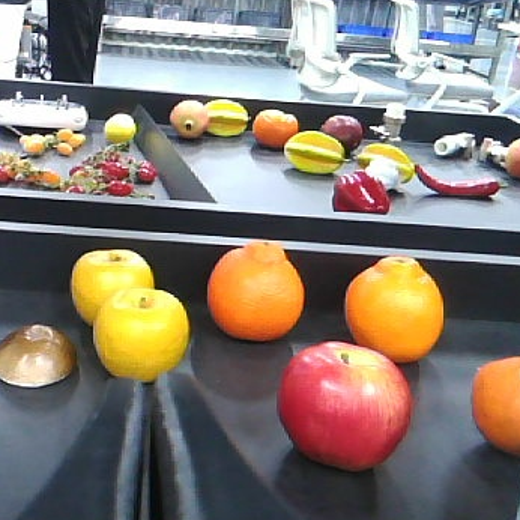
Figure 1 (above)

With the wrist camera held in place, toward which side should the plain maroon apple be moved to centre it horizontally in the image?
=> Left
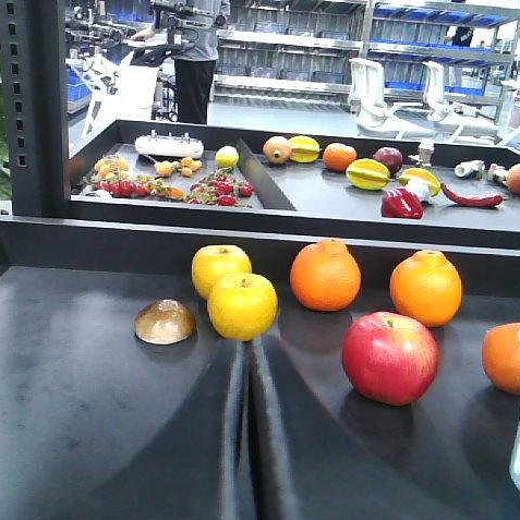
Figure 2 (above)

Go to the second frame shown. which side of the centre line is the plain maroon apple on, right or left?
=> Right
